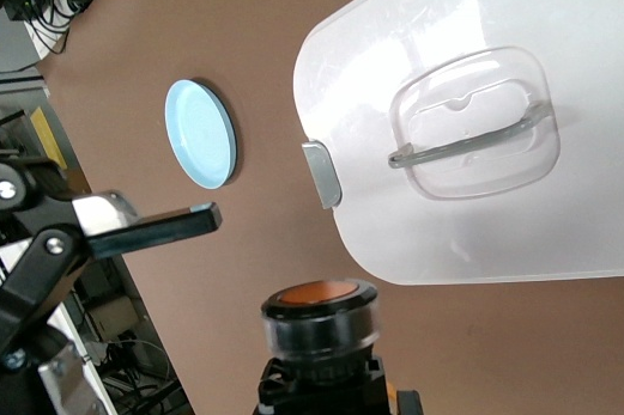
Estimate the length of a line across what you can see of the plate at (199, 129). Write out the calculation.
Physical size ≈ 18.6 cm
Edges: (183, 80), (218, 187)
Apparent size = sqrt((218 - 183)^2 + (187 - 80)^2) = 113 px
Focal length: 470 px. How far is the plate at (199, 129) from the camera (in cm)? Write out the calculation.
Depth = focal length * physical size / apparent size = 470 * 18.6 / 113 = 77.4 cm
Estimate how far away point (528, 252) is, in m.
0.34
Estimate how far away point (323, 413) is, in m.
0.13
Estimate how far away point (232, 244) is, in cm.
88.7
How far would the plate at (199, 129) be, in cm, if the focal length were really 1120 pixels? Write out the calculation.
Depth = focal length * physical size / apparent size = 1120 * 18.6 / 113 = 184.4 cm
